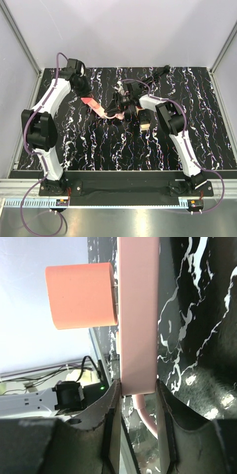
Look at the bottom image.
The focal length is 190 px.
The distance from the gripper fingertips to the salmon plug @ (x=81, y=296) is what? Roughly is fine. 0.08 m
